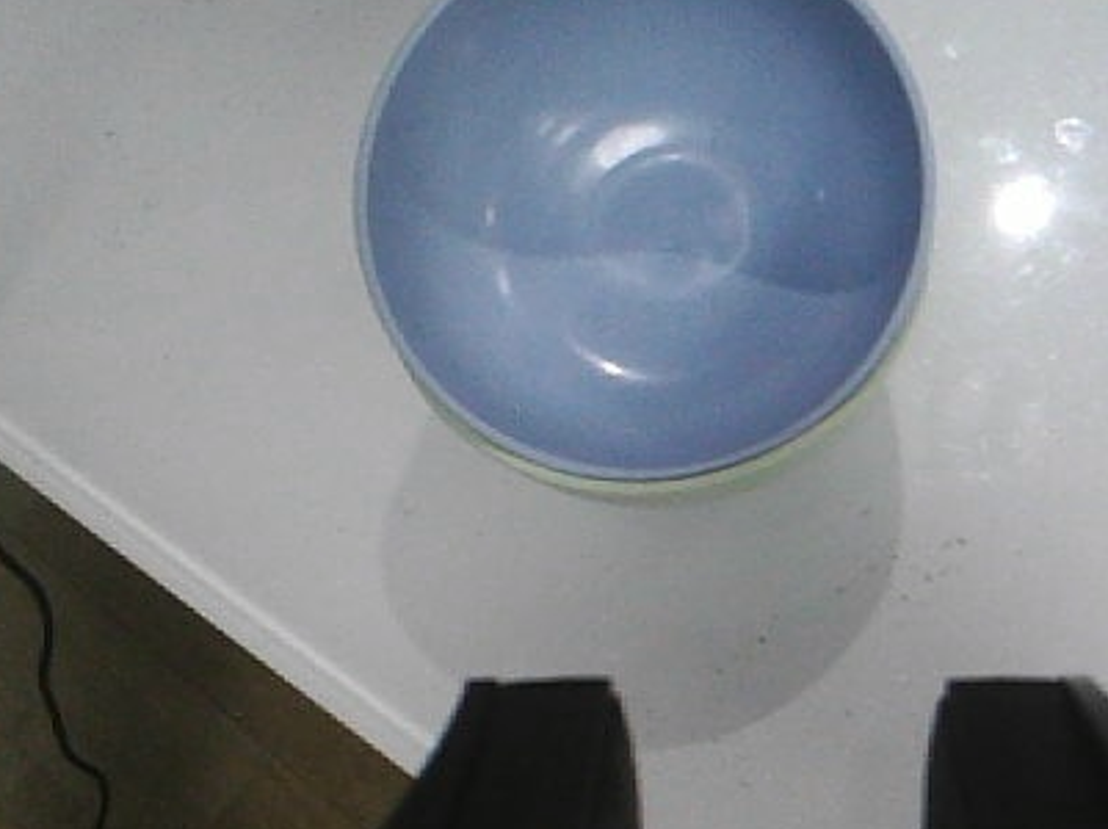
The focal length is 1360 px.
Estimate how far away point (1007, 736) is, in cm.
10.2
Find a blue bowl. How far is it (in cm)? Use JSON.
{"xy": [642, 169], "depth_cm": 37.5}
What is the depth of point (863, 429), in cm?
36.9
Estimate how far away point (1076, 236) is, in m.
0.39
